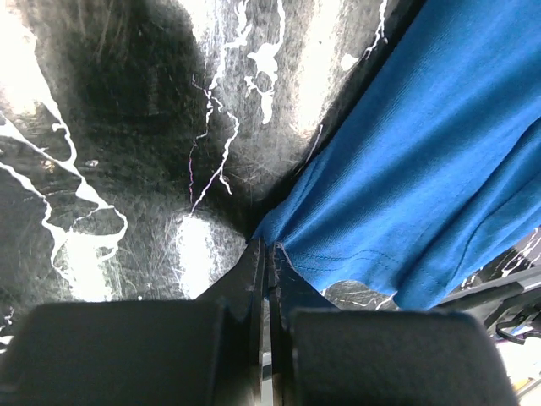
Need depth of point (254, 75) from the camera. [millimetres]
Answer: About 106 mm
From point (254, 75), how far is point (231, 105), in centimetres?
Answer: About 1.2 cm
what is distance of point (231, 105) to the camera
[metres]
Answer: About 0.109 m
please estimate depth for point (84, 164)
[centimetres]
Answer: About 10.3 cm
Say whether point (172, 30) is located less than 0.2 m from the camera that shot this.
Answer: Yes
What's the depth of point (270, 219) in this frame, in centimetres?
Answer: About 14.3 cm
